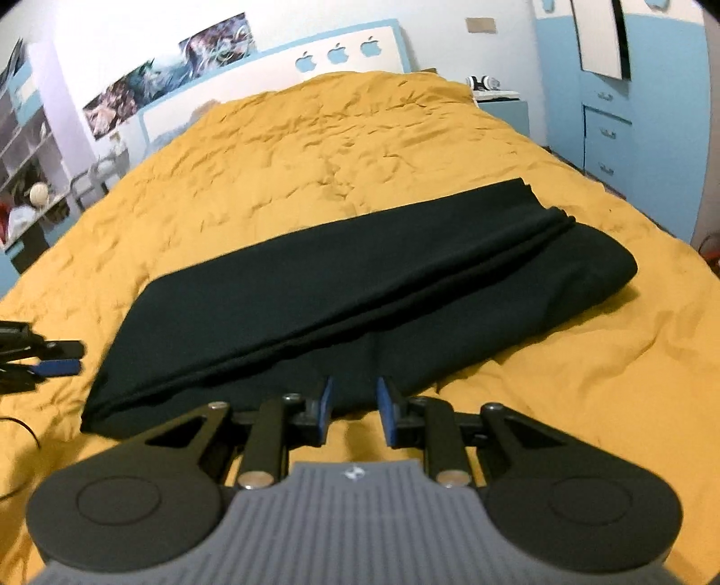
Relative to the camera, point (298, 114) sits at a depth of 107.3 centimetres.
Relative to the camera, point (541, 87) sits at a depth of 148.8 centimetres.
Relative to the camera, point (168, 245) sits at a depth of 51.7 centimetres.
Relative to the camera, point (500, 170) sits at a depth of 41.5 centimetres.
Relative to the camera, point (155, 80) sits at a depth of 142.0 centimetres.
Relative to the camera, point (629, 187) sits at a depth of 106.5 centimetres.
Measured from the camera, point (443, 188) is 40.6 centimetres away.
